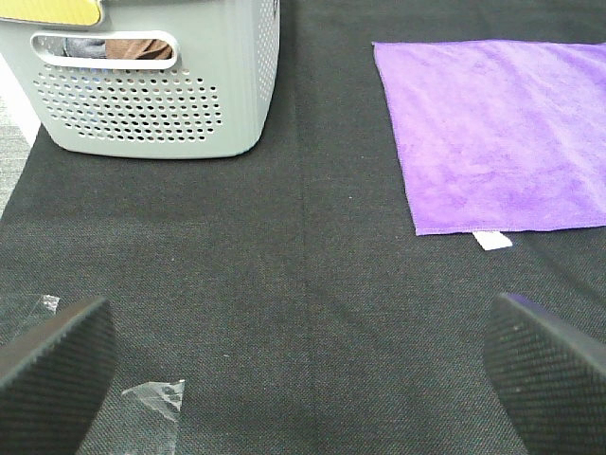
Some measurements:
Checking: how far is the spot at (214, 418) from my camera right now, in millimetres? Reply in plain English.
The camera sees the spot at (214, 418) at a depth of 346mm.
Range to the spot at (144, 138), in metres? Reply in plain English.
The spot at (144, 138) is at a depth of 0.498m.
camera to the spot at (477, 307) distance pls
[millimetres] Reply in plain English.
From where the picture was taken, the spot at (477, 307) is about 403mm away.
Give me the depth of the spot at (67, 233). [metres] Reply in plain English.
The distance from the camera to the spot at (67, 233) is 0.456m.
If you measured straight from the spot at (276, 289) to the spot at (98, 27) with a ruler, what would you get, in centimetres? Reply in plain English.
Going straight from the spot at (276, 289) to the spot at (98, 27) covers 27.1cm.
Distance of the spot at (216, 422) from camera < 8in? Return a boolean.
False
